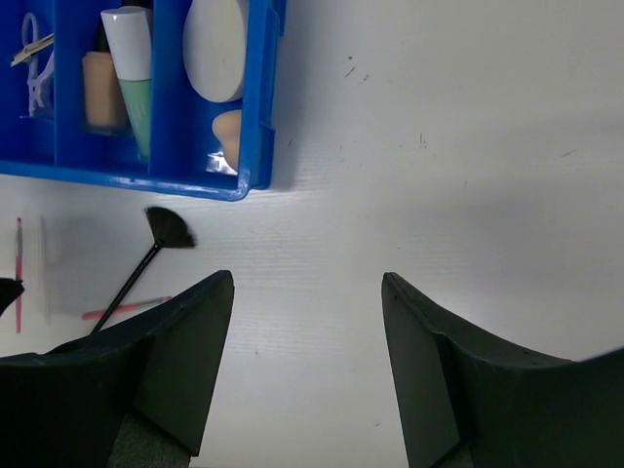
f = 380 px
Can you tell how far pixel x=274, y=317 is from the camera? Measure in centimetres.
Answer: 37.7 cm
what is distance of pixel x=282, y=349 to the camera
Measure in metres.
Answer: 0.381 m
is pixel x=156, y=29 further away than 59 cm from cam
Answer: no
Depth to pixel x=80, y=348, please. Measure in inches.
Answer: 2.9 in
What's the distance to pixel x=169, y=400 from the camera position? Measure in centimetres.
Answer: 8.8 cm
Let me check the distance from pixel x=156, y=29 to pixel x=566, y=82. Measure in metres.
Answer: 0.331 m
